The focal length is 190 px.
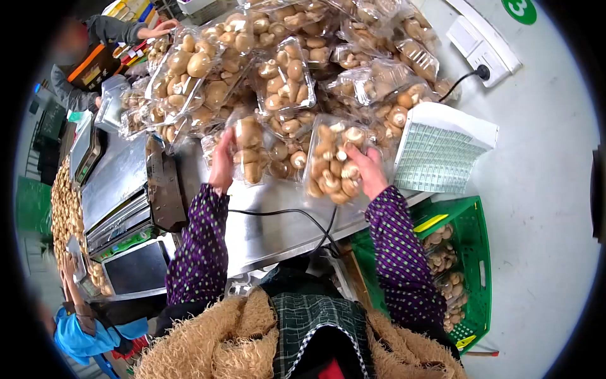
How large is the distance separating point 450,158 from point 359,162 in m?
0.312

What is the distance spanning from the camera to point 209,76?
35.5cm

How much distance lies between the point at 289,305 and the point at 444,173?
532 millimetres

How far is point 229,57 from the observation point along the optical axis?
32.6cm

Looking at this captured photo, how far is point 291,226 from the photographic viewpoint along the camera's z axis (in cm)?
52.3

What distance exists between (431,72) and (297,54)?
0.977 ft

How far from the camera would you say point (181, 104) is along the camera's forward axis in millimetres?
295

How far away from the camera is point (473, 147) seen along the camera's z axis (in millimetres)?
369

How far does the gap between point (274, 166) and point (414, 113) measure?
358 millimetres

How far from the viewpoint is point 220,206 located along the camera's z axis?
1.177 feet

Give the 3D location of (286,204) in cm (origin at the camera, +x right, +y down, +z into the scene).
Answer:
(-6.0, 2.7, 50.8)

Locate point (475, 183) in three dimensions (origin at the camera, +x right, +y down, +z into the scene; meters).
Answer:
(0.522, -0.035, 0.446)

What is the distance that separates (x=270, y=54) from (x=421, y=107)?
0.357 m

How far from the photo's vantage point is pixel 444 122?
33.6cm

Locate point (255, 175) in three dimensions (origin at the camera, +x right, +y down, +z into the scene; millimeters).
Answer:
(-114, -41, 398)

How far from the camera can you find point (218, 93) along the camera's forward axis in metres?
0.374

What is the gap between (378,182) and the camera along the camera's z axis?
1.177ft
